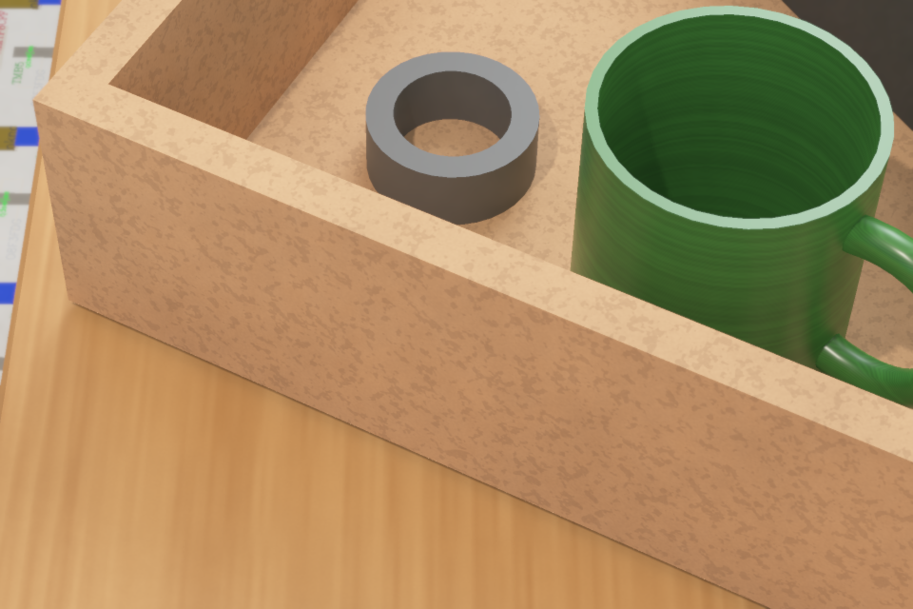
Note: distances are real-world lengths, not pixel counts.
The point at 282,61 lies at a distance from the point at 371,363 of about 121 mm.
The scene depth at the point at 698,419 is 502 mm.
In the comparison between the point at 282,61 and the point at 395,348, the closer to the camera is the point at 395,348.
